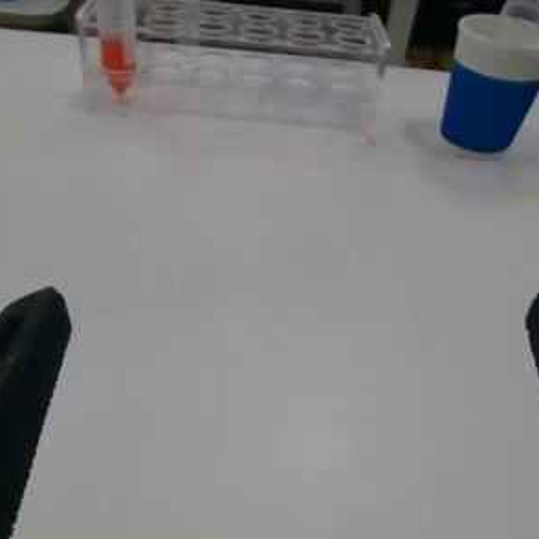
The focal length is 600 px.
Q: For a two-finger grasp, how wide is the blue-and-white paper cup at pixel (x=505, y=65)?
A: approximately 0.065m
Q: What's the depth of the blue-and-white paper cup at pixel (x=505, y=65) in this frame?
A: approximately 0.425m
